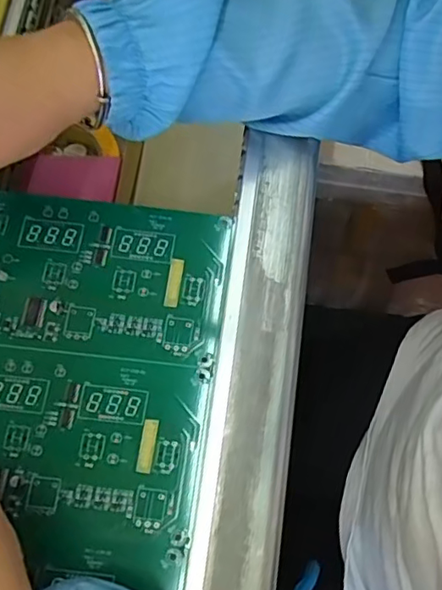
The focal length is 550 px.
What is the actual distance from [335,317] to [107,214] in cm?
82.6

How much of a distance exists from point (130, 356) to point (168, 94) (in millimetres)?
157

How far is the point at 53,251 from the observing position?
379mm

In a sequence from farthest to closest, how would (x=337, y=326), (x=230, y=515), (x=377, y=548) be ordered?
1. (x=337, y=326)
2. (x=377, y=548)
3. (x=230, y=515)

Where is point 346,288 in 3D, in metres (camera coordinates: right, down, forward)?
(0.236, -0.010, 1.008)

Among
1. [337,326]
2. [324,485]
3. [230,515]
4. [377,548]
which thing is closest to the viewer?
[230,515]

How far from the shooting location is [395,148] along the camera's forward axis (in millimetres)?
410

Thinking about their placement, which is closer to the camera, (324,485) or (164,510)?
(164,510)

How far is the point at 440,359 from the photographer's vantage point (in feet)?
1.463

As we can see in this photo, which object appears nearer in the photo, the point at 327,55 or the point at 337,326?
the point at 327,55

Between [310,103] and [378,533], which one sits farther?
[378,533]

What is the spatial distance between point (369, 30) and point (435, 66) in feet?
0.154

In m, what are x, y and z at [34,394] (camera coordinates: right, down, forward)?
(-0.111, 0.061, 0.349)

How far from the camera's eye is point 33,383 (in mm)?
351

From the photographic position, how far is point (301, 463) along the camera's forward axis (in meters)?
0.583

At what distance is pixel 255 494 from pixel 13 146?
233mm

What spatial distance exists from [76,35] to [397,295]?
80.0 cm

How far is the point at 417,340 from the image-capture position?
0.496 m

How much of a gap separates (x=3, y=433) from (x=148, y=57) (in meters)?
0.233

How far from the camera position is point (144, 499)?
322mm

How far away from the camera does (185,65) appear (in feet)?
1.040

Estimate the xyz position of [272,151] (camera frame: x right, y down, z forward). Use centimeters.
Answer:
(3.6, -9.7, 37.8)

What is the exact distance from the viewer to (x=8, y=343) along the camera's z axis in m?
0.362
